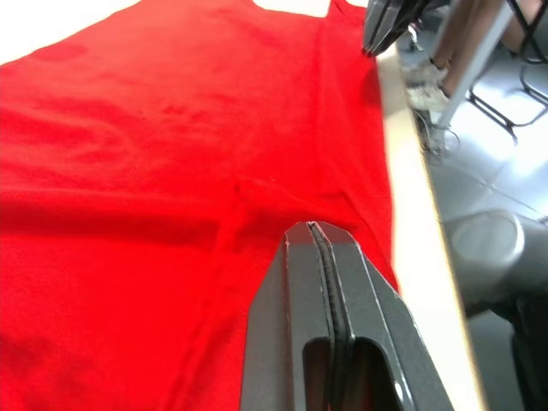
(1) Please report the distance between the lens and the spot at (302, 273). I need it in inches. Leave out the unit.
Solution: 2.6
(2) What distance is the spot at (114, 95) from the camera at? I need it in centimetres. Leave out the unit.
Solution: 23.0
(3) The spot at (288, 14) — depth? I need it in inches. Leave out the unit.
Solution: 13.1
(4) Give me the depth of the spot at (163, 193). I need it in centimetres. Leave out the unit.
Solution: 17.8
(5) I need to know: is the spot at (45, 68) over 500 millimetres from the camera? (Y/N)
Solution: N.
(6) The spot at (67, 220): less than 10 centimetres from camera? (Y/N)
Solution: N.
